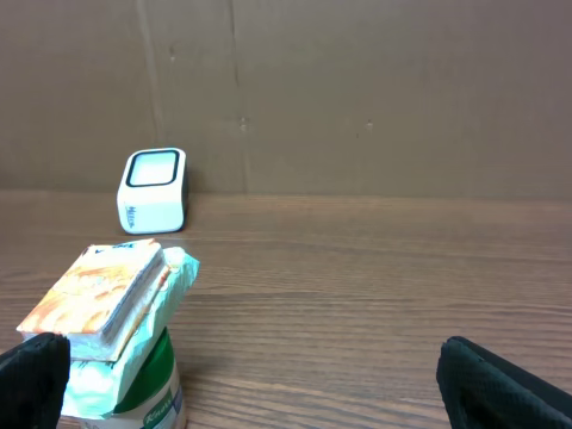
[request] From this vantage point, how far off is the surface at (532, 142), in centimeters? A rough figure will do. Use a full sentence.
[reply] The range from the camera to the surface at (532, 142) is 55 cm.
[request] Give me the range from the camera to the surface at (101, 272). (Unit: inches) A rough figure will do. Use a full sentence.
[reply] From the viewpoint of this photo, the surface at (101, 272) is 8 in away.
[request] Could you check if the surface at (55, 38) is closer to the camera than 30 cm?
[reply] no
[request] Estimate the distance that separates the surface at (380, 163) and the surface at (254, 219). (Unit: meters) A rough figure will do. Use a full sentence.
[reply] The segment joining the surface at (380, 163) and the surface at (254, 219) has a length of 0.21 m.
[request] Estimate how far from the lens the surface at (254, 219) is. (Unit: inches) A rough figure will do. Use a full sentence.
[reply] The surface at (254, 219) lies at roughly 22 in from the camera.
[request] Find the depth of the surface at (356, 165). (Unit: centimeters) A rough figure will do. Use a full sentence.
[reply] The surface at (356, 165) lies at roughly 60 cm from the camera.
